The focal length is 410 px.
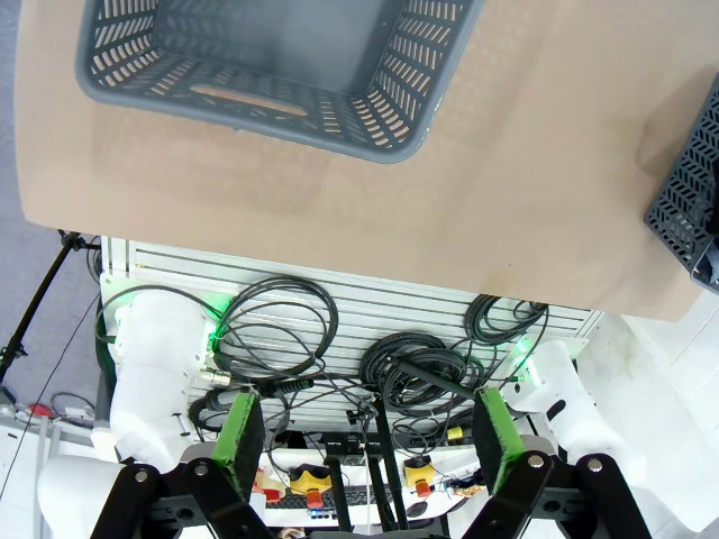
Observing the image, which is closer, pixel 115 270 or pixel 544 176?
pixel 544 176

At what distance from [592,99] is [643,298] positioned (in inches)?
17.18

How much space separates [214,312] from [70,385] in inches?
69.04

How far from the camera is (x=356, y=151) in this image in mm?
245

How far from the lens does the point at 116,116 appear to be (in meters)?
0.310

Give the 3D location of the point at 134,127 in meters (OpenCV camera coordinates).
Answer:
(-0.208, -0.134, 0.321)

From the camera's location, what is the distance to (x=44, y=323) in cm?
145.0

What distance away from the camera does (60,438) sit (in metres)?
1.759

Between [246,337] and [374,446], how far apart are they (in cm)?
46.4

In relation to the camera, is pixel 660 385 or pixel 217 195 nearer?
pixel 217 195

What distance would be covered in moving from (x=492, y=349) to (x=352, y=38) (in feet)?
2.380

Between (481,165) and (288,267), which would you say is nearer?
(481,165)

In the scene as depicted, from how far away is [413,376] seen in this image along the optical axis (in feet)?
2.761

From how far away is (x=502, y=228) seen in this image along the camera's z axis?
1.532 feet

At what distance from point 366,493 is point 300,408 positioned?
1.056 feet

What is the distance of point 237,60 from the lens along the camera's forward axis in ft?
0.987

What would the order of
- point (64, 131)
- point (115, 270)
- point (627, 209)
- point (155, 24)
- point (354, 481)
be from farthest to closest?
point (354, 481)
point (115, 270)
point (627, 209)
point (64, 131)
point (155, 24)

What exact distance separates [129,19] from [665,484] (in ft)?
7.111

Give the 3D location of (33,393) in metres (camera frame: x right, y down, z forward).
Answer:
(-1.863, 0.696, 1.713)

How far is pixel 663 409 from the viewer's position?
1388 mm

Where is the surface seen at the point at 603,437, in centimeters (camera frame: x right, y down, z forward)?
(46.6, 31.4, 63.0)

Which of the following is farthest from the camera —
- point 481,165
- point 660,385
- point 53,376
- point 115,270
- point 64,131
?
point 53,376

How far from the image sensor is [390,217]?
43.3 cm
